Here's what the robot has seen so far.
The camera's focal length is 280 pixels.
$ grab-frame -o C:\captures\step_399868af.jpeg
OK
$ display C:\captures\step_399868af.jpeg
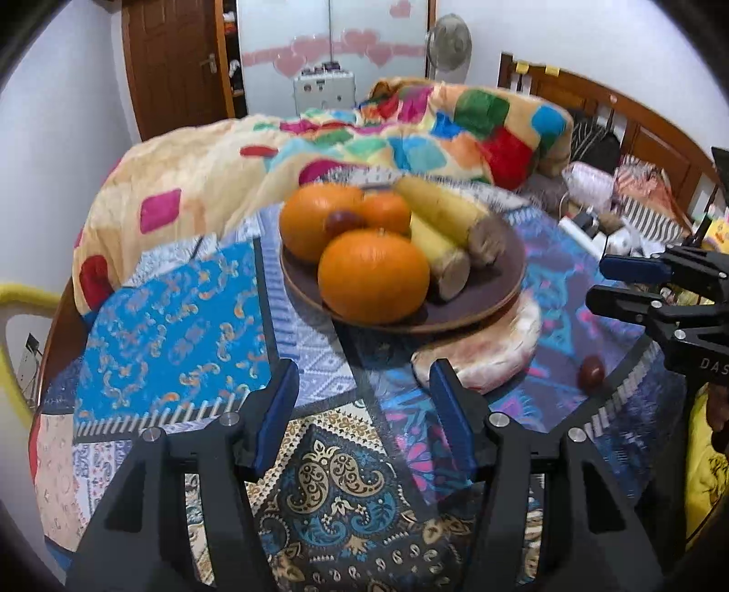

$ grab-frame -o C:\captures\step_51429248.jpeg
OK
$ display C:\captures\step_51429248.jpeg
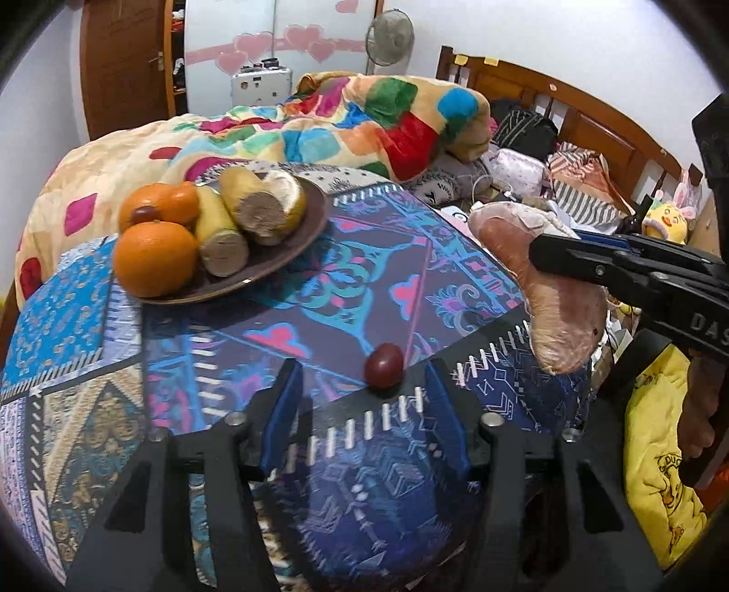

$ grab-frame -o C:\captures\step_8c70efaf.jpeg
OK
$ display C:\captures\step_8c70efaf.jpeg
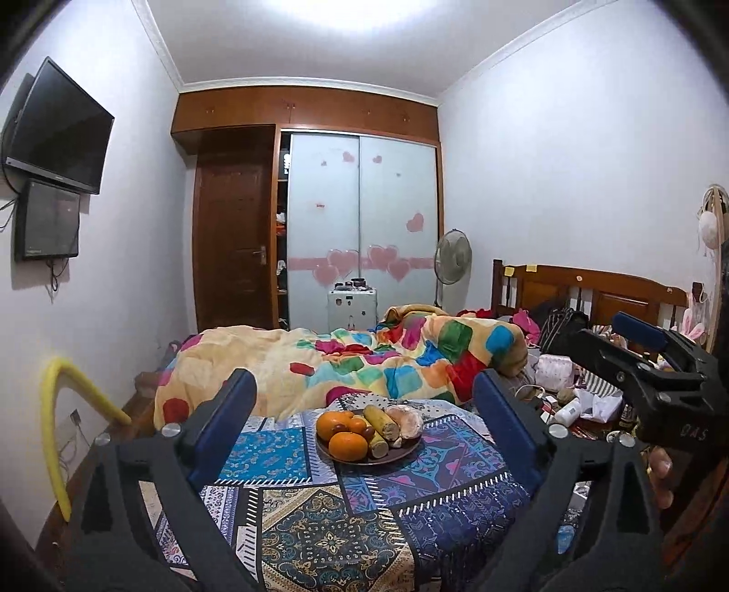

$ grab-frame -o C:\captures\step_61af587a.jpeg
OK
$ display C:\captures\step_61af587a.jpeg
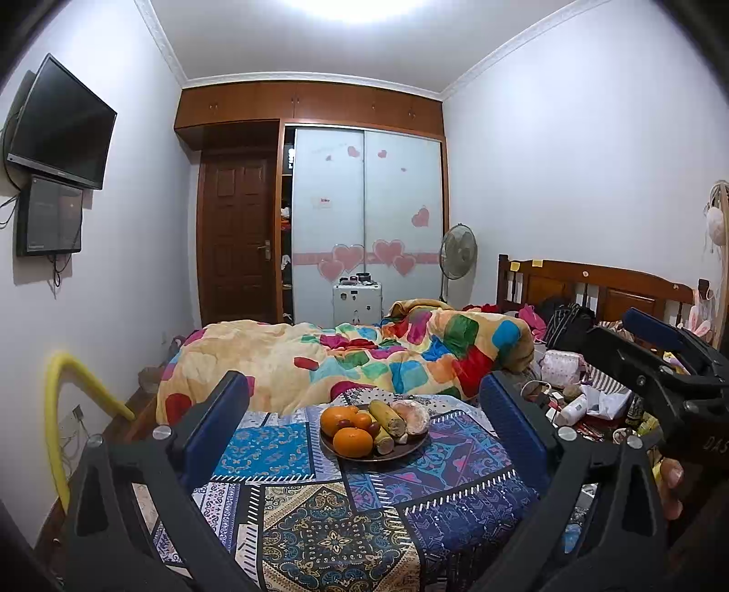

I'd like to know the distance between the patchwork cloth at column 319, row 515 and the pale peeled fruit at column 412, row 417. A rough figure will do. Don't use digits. Twenty-four centimetres.
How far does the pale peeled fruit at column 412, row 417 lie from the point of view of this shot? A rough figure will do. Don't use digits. Forty-six centimetres.
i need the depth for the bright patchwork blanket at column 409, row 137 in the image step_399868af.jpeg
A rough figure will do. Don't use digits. Fifty-six centimetres.
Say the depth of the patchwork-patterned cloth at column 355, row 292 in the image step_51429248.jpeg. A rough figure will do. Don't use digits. Nineteen centimetres.
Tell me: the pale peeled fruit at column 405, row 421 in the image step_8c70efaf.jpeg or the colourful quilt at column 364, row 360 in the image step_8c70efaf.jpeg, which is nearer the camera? The pale peeled fruit.
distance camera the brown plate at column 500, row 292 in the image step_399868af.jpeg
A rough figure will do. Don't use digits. Seventeen centimetres.
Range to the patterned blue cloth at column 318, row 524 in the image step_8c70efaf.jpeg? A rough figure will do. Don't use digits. Twenty-seven centimetres.
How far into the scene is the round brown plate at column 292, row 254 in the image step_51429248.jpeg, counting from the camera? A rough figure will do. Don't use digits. Eighteen centimetres.
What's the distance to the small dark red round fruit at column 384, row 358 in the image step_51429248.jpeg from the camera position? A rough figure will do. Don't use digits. Fourteen centimetres.
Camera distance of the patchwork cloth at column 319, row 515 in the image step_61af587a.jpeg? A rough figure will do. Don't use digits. Twenty-eight centimetres.
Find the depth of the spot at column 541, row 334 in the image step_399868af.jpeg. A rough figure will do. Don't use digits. Seventeen centimetres.
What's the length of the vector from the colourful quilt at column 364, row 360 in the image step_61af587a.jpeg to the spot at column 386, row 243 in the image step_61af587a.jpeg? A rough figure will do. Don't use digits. One hundred sixty-four centimetres.
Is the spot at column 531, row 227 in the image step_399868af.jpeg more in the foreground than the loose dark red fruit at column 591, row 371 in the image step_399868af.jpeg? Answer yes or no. No.
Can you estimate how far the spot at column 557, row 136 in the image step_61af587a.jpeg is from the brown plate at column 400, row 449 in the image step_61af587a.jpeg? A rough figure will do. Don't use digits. One hundred seventy-nine centimetres.
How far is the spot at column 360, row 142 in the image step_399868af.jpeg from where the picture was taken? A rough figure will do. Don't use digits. Fifty-three centimetres.
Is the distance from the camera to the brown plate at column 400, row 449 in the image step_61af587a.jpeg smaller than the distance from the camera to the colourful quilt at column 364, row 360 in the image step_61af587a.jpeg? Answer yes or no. Yes.
